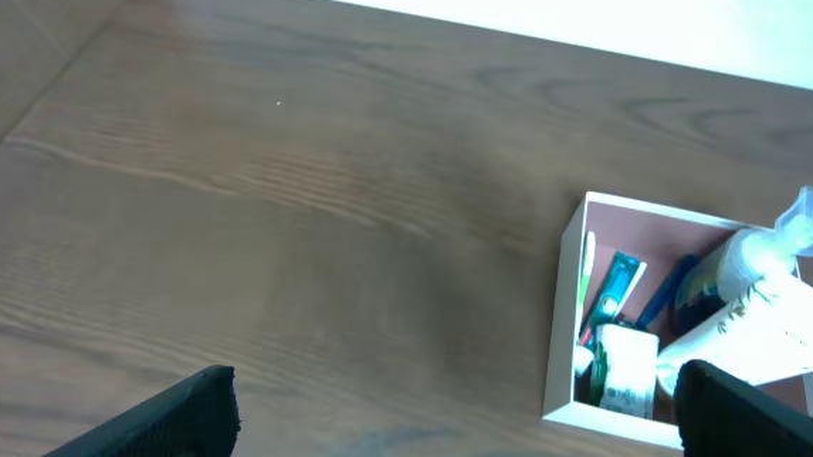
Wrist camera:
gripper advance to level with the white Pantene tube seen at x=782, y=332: 155 mm
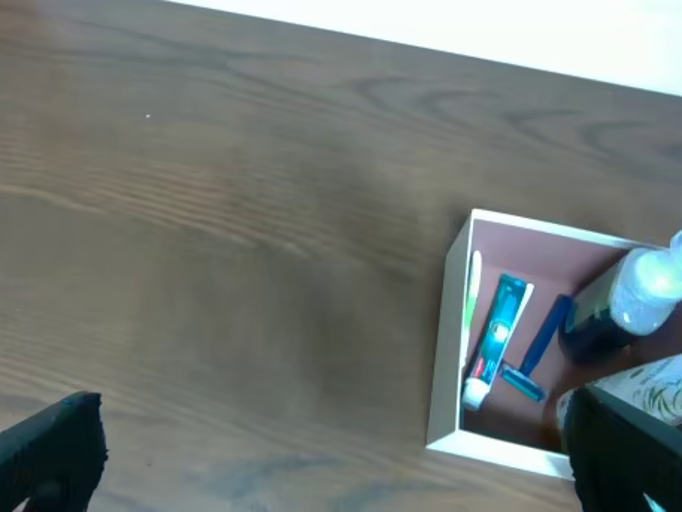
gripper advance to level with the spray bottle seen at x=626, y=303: 244 mm
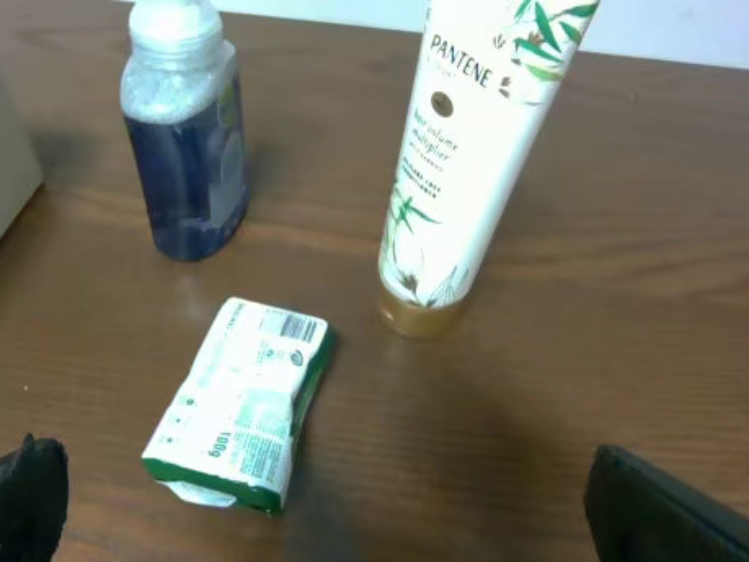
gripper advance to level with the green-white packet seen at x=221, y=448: 83 mm
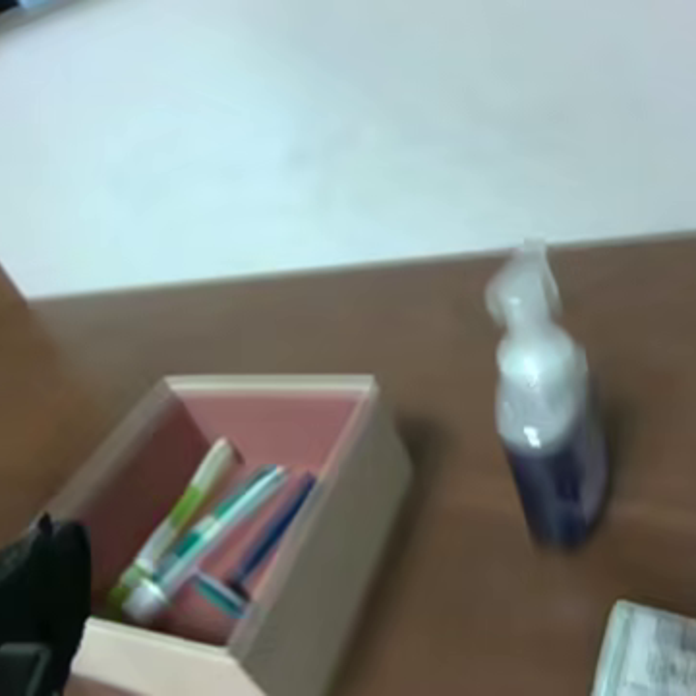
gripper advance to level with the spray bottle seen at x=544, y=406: 207 mm
